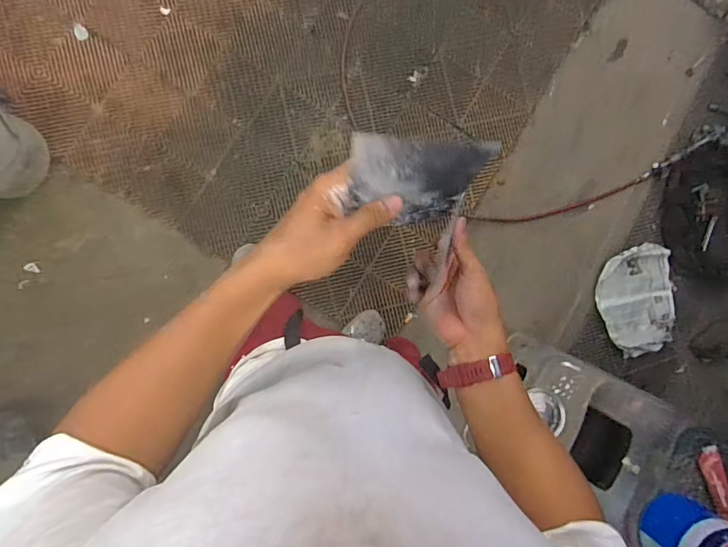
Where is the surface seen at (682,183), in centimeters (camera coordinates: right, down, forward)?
(117.0, -32.9, 154.2)

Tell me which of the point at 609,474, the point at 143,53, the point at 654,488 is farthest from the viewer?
the point at 143,53

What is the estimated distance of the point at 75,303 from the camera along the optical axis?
4.899ft

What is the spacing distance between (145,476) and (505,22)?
173.3 centimetres

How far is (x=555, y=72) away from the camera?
1.58m

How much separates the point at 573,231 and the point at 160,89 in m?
1.51

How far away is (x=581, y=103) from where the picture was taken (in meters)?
1.54

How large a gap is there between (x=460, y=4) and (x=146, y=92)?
3.636 feet

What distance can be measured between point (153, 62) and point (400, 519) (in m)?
1.64

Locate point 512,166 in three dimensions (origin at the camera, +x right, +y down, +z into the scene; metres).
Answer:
(0.563, -0.404, 1.632)

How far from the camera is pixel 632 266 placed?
1.55 metres

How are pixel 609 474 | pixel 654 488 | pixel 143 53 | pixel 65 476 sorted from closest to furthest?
1. pixel 65 476
2. pixel 654 488
3. pixel 609 474
4. pixel 143 53

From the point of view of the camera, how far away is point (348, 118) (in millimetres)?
1524

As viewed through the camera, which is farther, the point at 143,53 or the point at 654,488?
the point at 143,53

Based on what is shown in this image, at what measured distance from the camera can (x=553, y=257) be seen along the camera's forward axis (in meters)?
1.63

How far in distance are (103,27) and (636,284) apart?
199.8cm

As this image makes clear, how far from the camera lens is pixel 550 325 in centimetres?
167.4

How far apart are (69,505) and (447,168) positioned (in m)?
0.37

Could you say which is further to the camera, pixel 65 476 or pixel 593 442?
pixel 593 442

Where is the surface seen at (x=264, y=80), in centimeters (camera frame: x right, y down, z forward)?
(-32.4, -64.2, 149.3)

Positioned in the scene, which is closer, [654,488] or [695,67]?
[654,488]

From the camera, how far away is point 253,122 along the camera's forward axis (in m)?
1.49

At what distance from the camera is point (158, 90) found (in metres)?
1.48
